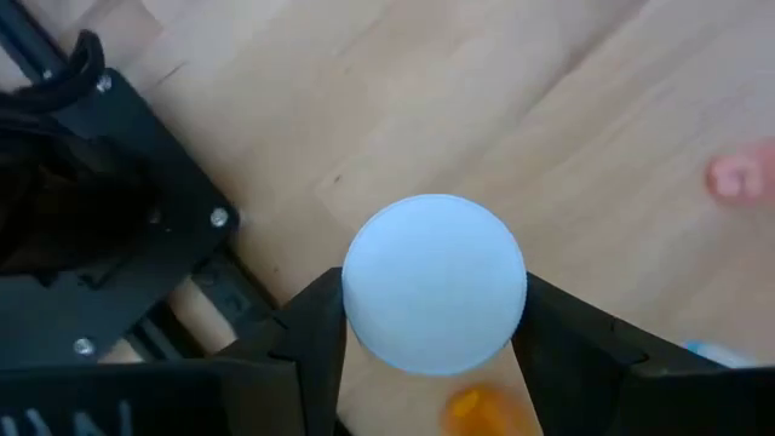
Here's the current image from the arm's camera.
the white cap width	1.7 inches
